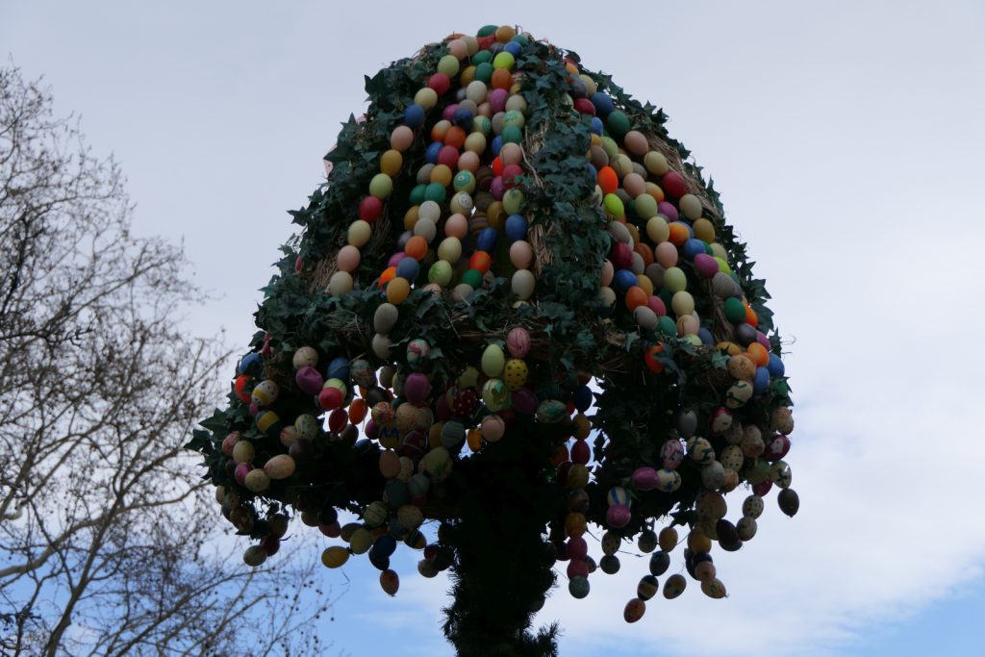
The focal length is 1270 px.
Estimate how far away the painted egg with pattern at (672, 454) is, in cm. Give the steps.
Opposite edges: (672, 439), (672, 470)
Physical size ≈ 17.6 cm
Apparent size = 470 − 439 = 31 px
Depth = focal length × physical size ÷ apparent size = 1270 × 17.6 ÷ 31 = 721.0 cm
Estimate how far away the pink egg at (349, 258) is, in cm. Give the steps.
Opposite edges: (348, 244), (348, 273)
Physical size ≈ 16.9 cm
Apparent size = 273 − 244 = 29 px
Depth = focal length × physical size ÷ apparent size = 1270 × 16.9 ÷ 29 = 740.1 cm
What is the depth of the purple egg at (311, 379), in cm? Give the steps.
Opposite edges: (309, 366), (309, 394)
Physical size ≈ 15.6 cm
Apparent size = 394 − 366 = 28 px
Depth = focal length × physical size ÷ apparent size = 1270 × 15.6 ÷ 28 = 707.6 cm
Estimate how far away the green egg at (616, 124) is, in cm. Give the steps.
Opposite edges: (617, 109), (617, 139)
Physical size ≈ 19.7 cm
Apparent size = 139 − 109 = 30 px
Depth = focal length × physical size ÷ apparent size = 1270 × 19.7 ÷ 30 = 834.0 cm
